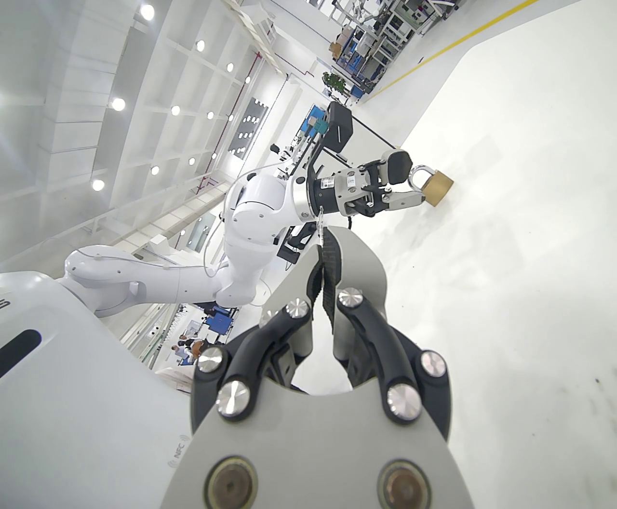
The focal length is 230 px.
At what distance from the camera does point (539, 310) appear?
16.1 centimetres
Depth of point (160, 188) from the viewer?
476.6 centimetres
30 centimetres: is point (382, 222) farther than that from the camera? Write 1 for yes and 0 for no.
1
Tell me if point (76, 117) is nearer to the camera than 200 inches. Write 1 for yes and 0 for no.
1
